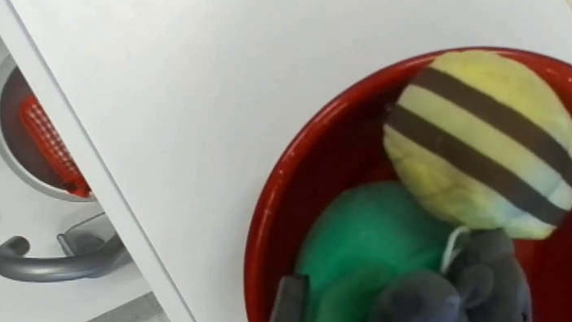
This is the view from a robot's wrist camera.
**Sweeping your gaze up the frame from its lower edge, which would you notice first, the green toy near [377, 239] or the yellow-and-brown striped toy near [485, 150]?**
The green toy.

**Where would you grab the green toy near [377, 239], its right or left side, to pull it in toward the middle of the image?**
Left.

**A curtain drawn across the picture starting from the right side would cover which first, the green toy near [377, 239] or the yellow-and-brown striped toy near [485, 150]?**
The yellow-and-brown striped toy.

